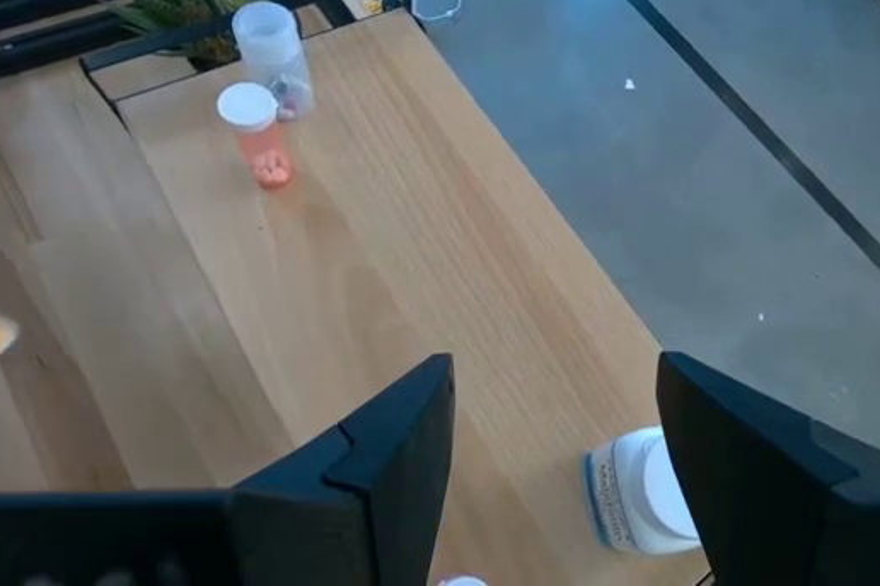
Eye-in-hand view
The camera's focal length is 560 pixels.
Question: Measuring in pixels up from the bottom edge of the photo, is the white jar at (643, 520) at a lesser height than the pale round cap at (246, 101)?
Answer: yes

Question: For someone standing in front of the camera and facing it, is the white jar to their left or right?
Answer: left

Question: A tight bounding box around the white jar must grow to also include the pale round cap at (246, 101). Which side edge has to be pushed outward, the left or right one?
Answer: left

Question: On a centred gripper, which side is a bumper pad against the white bottle at (265, 22) least needed, right or left?
Answer: right

